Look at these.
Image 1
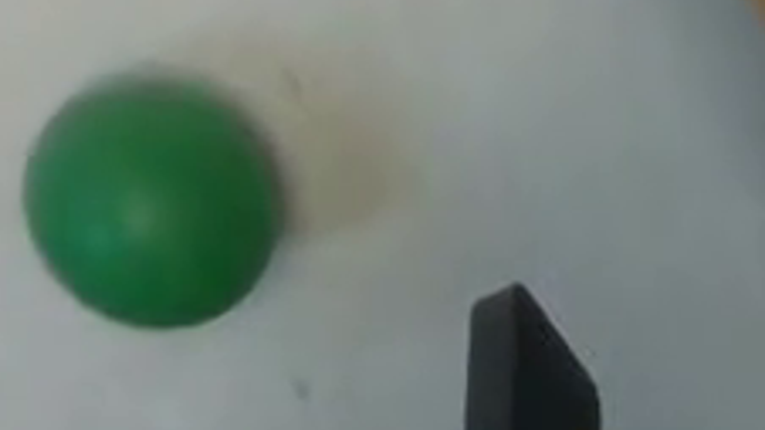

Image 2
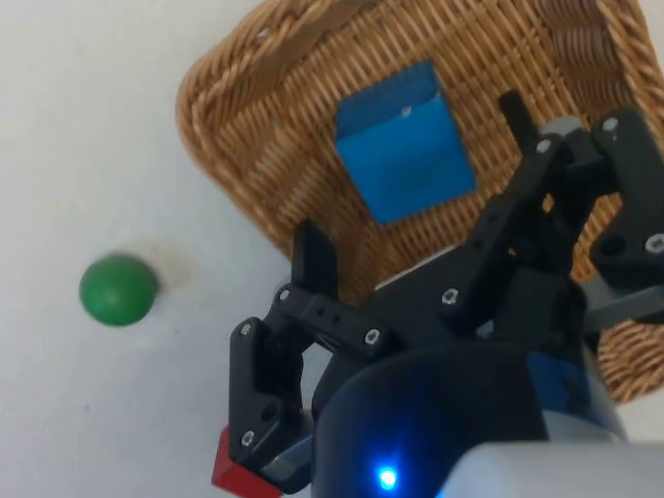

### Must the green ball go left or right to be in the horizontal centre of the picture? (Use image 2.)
right

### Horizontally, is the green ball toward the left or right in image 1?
left

